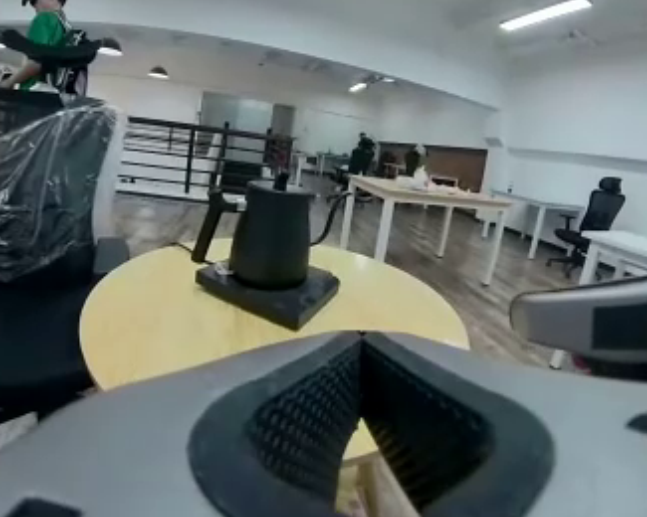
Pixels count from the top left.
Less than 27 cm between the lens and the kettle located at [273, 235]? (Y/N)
N

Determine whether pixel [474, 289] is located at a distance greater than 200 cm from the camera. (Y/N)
Y

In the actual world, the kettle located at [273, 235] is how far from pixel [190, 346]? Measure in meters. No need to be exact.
0.19 m

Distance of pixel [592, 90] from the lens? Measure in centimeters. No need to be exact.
273 cm

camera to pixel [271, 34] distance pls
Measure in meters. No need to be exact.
3.12 m

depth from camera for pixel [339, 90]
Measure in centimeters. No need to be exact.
517 cm

